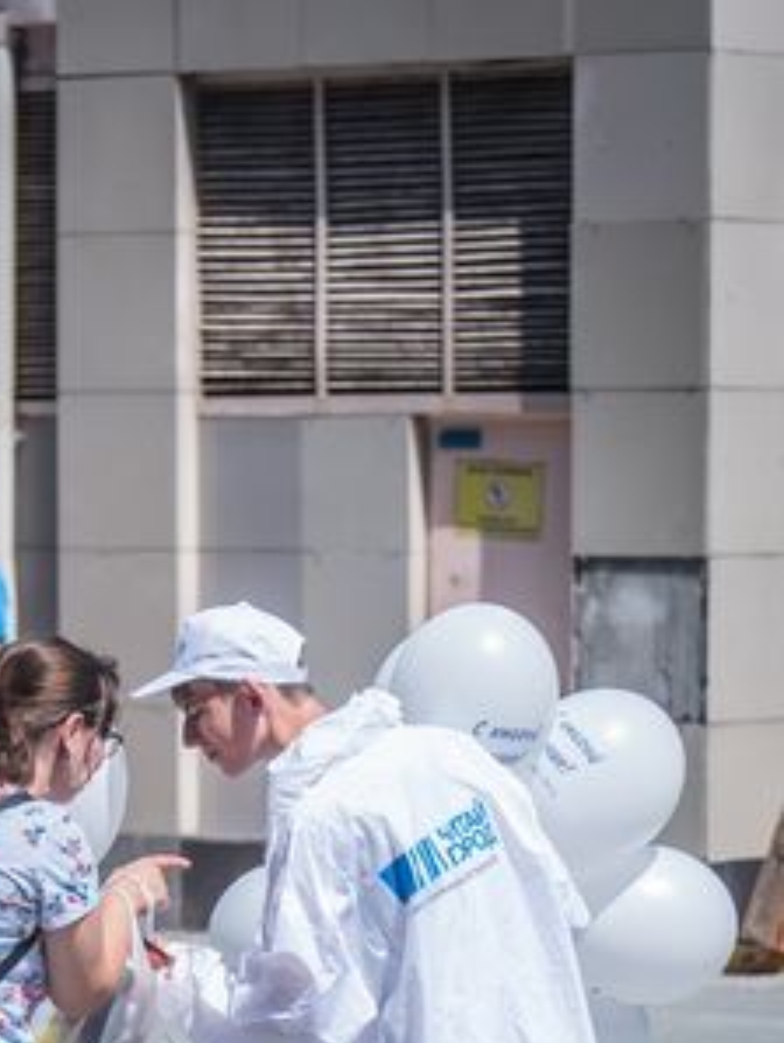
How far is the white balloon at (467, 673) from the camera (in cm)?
1007.4
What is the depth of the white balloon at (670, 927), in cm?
1050.4
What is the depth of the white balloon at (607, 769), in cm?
1039.2
